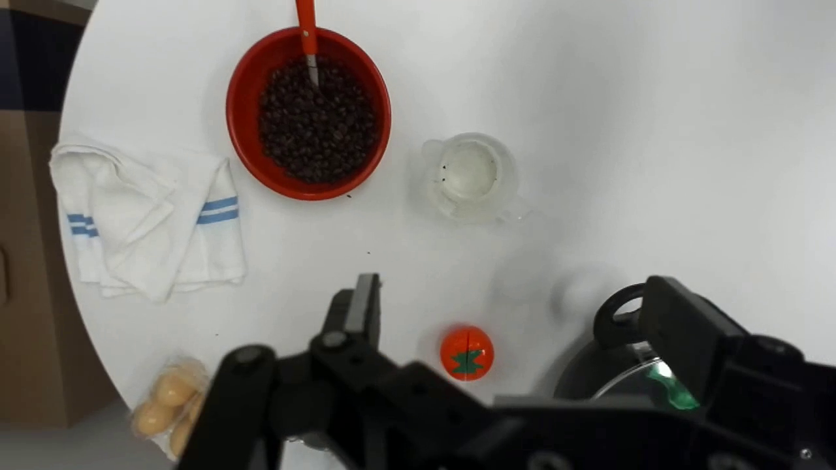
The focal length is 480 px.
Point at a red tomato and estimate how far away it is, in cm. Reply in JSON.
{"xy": [467, 353], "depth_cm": 53.0}
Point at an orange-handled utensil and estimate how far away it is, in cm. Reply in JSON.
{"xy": [306, 31], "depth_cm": 43.0}
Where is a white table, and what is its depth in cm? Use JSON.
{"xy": [653, 130], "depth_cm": 49.1}
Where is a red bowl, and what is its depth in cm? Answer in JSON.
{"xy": [242, 120], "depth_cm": 48.0}
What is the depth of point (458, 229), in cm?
53.5
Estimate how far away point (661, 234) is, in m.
0.515
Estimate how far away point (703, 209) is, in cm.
50.5
